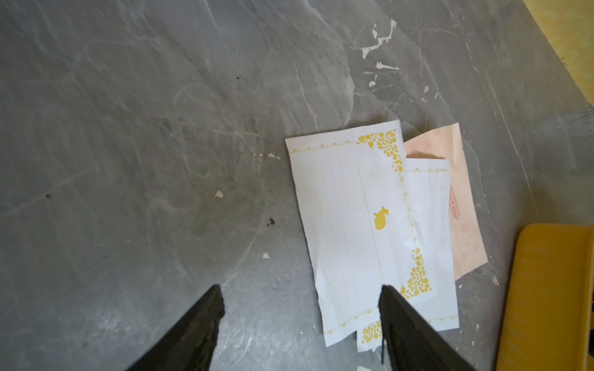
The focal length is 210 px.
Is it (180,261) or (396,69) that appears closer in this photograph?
(180,261)

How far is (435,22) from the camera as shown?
227 mm

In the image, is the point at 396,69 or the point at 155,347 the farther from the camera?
the point at 396,69

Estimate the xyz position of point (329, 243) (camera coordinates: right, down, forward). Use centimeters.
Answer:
(2.3, 4.6, 15.8)

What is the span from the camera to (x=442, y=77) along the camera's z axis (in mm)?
227

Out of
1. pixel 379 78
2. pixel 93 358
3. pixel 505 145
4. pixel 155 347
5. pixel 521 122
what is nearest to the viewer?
pixel 155 347

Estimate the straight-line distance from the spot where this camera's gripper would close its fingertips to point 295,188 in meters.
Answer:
0.070

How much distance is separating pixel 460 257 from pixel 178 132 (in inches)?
10.44

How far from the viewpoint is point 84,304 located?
102 mm

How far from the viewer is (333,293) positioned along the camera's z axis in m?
0.155

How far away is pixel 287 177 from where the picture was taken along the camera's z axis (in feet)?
0.485

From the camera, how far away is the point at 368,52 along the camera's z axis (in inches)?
7.28

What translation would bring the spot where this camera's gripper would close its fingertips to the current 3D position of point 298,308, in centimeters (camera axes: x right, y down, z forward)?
(0.0, 3.5, 5.1)

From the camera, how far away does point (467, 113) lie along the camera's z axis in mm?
243

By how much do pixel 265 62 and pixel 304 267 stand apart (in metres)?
0.139

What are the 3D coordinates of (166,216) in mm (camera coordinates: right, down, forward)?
(-75, 19, 117)

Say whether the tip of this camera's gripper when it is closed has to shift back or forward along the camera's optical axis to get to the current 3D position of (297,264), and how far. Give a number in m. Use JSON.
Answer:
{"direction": "forward", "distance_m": 0.053}

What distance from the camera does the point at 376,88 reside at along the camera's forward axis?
0.614ft

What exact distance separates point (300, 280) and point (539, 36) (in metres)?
0.536

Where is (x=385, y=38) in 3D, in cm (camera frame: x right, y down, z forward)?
(8.1, -12.4, 19.4)

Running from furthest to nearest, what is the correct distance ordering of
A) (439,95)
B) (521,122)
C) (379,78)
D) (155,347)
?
(521,122) > (439,95) > (379,78) > (155,347)

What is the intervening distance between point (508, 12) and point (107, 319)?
541mm

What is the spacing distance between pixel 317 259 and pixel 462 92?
0.818 ft

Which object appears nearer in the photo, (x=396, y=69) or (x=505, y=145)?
(x=396, y=69)

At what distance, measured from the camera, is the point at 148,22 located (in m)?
0.118

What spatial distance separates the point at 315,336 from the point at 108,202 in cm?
15.3

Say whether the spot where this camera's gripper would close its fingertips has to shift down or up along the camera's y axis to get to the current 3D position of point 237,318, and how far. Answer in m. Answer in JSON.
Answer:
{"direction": "down", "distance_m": 0.031}
